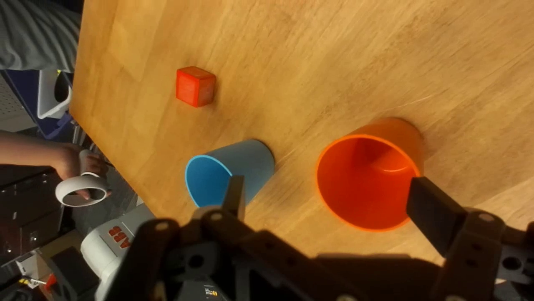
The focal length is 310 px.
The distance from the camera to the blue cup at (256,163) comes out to 33.1 centimeters.
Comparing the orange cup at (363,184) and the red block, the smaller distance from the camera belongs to the orange cup.
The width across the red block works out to 4.7 centimeters.
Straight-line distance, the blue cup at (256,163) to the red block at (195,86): 11.5 centimeters.
